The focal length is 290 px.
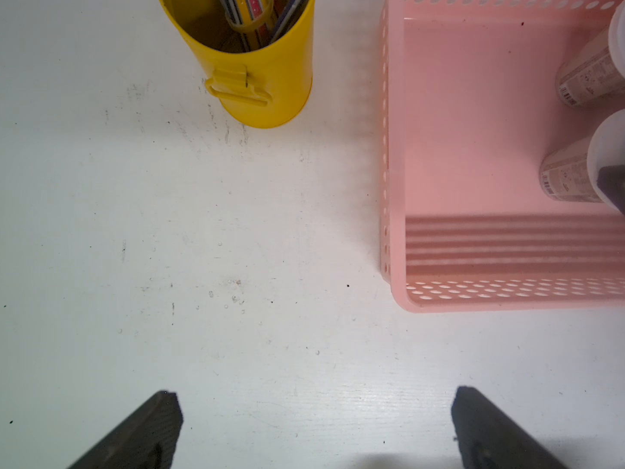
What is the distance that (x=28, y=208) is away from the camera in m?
0.266

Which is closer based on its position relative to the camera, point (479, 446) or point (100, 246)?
point (479, 446)

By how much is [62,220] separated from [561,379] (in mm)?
492

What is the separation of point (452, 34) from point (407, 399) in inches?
12.92

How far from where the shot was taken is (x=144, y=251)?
26.9cm

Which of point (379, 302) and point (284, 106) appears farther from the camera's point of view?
point (379, 302)

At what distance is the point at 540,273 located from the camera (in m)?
0.278

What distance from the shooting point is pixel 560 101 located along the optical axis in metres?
0.278

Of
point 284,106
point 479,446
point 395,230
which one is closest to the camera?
point 479,446

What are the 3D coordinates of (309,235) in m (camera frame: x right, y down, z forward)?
(-0.003, 0.001, 0.272)

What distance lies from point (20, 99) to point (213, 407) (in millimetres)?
313

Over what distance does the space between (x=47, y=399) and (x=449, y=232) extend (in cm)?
39.7

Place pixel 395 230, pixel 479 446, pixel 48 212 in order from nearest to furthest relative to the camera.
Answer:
pixel 479 446, pixel 395 230, pixel 48 212

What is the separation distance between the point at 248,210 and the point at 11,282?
0.219m

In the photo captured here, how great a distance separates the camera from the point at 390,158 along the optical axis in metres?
0.197

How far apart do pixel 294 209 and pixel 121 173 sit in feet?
0.522

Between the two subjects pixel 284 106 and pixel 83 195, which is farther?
pixel 83 195

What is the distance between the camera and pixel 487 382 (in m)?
0.277

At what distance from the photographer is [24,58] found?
0.266 m

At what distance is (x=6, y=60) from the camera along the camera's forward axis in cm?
26.5

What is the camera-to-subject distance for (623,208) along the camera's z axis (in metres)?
0.194

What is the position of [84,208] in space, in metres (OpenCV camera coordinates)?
(-0.206, -0.022, 0.267)

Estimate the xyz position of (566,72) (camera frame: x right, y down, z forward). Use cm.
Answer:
(23.4, -13.9, 26.3)
